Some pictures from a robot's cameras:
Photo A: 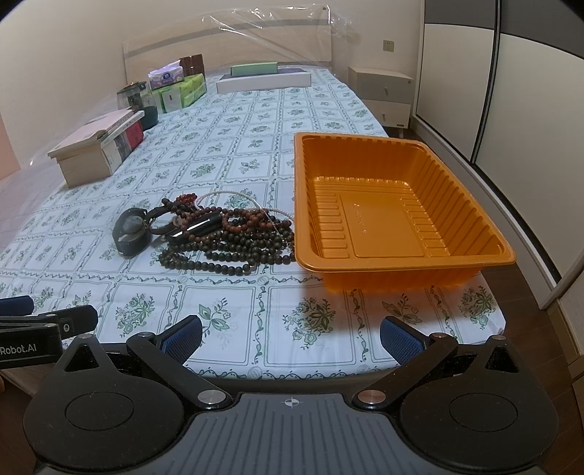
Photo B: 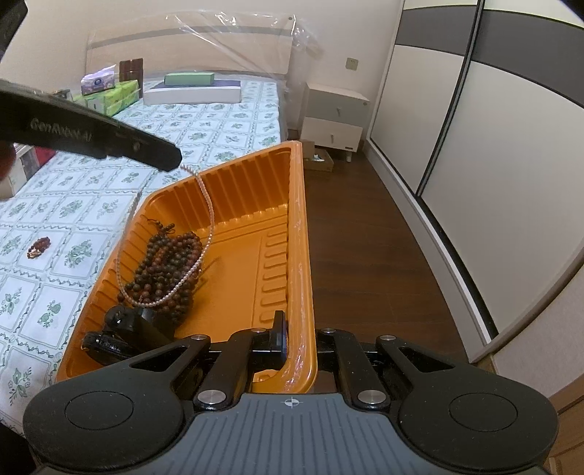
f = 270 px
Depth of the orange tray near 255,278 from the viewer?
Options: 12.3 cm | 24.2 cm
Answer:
24.2 cm
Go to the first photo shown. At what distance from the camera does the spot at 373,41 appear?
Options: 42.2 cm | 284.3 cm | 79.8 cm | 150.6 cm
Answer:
150.6 cm
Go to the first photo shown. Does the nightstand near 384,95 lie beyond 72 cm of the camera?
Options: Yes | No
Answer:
Yes
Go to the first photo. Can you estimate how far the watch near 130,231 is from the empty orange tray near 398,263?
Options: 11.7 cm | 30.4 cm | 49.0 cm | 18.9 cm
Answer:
30.4 cm
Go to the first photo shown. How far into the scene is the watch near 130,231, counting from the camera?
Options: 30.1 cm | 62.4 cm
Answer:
30.1 cm
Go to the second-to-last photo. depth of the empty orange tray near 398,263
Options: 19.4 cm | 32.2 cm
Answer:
19.4 cm
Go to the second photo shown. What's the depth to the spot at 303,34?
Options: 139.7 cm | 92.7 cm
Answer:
139.7 cm
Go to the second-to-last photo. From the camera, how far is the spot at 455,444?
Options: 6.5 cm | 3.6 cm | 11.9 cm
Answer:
3.6 cm
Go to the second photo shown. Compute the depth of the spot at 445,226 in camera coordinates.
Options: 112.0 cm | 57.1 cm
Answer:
112.0 cm
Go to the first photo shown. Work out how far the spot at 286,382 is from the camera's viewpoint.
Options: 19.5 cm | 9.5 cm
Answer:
19.5 cm
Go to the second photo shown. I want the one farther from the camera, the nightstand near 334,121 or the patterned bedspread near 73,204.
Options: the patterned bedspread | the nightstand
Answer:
the nightstand
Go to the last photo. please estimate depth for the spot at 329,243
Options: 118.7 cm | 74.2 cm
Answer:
118.7 cm
